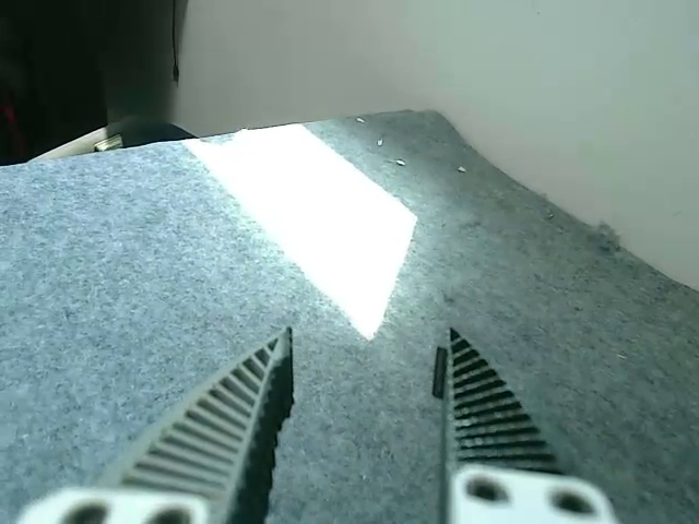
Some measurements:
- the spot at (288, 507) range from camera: 19.9 centimetres
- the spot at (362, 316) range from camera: 28.1 centimetres
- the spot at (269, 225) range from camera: 32.1 centimetres
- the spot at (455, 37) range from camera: 45.7 centimetres
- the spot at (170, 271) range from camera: 27.6 centimetres
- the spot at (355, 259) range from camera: 31.5 centimetres
